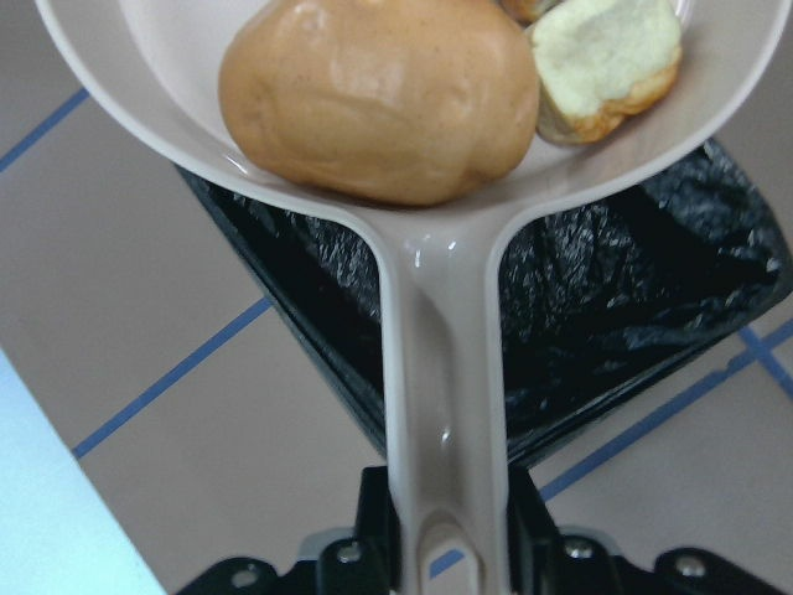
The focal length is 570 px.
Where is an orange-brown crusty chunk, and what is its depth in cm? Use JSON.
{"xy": [400, 102], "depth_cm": 15.5}
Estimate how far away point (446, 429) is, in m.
0.15
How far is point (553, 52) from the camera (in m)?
0.19
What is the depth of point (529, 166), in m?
0.20
